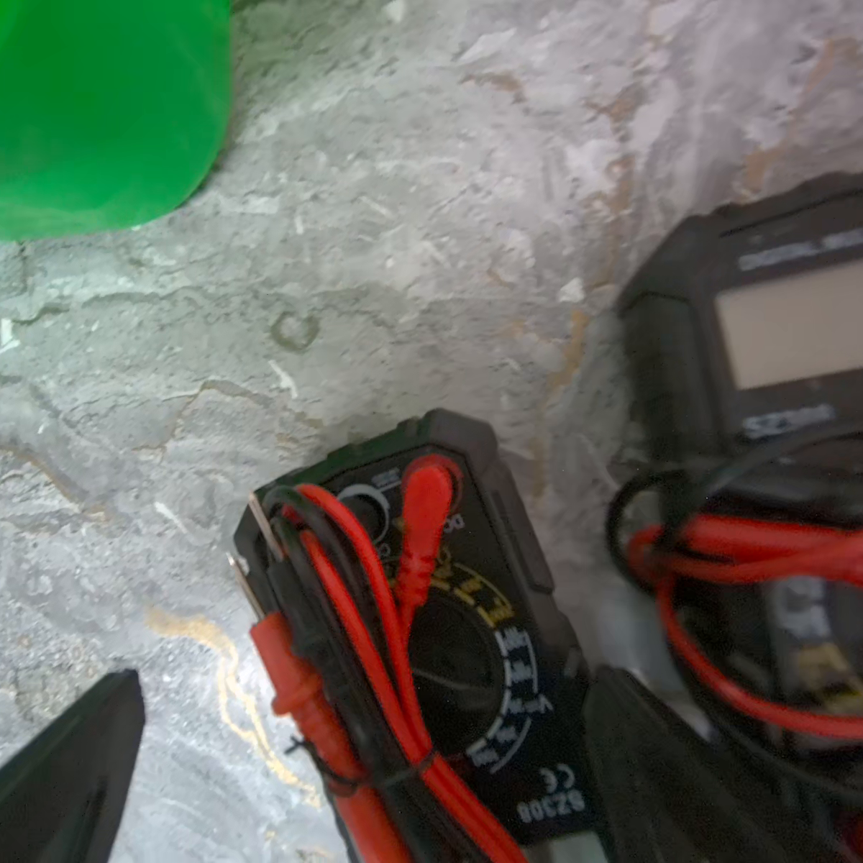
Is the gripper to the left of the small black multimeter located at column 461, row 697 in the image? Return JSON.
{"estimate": true}
